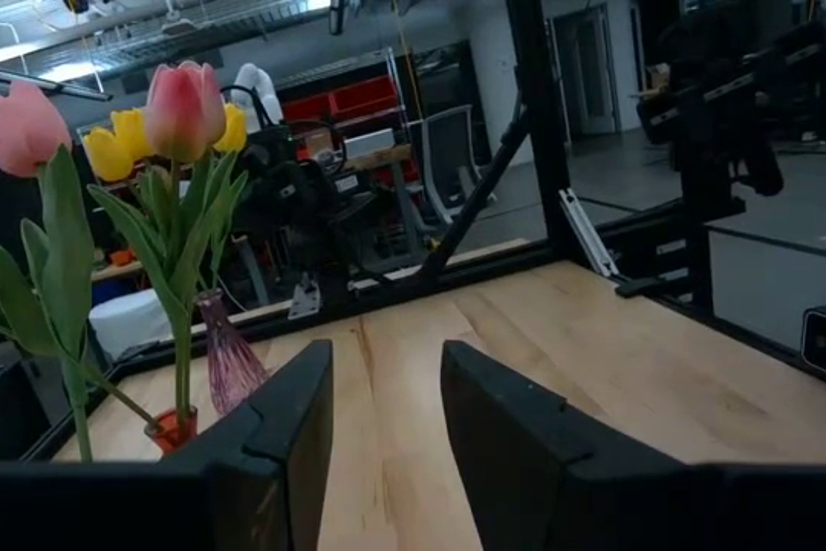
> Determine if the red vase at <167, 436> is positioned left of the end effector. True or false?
True
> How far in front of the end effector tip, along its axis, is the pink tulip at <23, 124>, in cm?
13.2cm
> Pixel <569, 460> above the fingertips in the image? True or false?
False
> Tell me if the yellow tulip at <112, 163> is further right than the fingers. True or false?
False
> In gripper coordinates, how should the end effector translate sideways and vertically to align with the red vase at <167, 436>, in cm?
13.8cm left / 16.3cm down
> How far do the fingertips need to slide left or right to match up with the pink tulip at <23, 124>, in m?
0.157m left
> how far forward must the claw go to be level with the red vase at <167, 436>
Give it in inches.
7.4in
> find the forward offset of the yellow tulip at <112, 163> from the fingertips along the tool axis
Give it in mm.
348mm
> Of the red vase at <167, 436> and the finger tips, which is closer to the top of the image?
The finger tips
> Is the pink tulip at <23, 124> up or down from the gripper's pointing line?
Up
